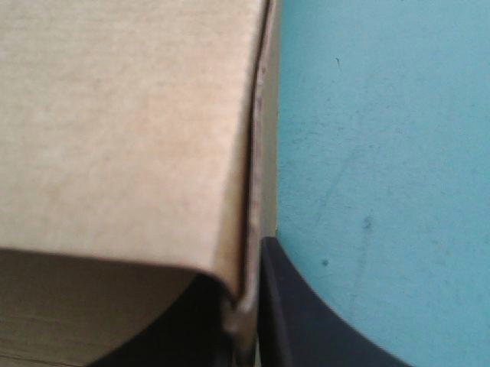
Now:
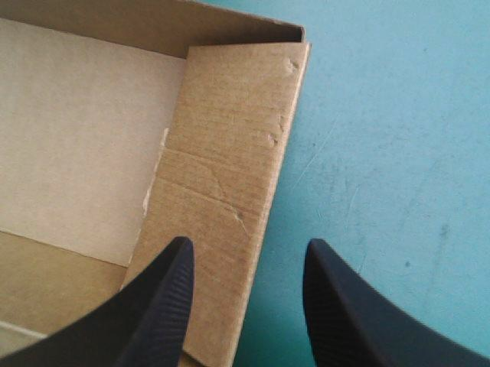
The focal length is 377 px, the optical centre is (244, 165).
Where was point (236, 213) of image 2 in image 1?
moved
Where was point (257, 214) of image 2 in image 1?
moved
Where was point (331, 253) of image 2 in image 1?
on the gripper
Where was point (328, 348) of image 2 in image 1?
on the gripper
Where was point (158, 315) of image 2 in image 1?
on the gripper
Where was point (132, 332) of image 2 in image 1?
on the gripper
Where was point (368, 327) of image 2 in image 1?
on the gripper
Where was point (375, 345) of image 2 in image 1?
on the gripper
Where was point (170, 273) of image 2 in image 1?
on the gripper
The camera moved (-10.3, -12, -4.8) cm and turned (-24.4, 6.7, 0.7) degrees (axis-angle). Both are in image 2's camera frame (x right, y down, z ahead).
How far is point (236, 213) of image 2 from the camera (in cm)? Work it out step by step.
In image 1: it moved, so can't triangulate
Depth by eye ≈ 19.9 cm
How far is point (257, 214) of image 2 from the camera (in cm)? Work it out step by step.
In image 1: it moved, so can't triangulate
Depth by eye ≈ 19.0 cm
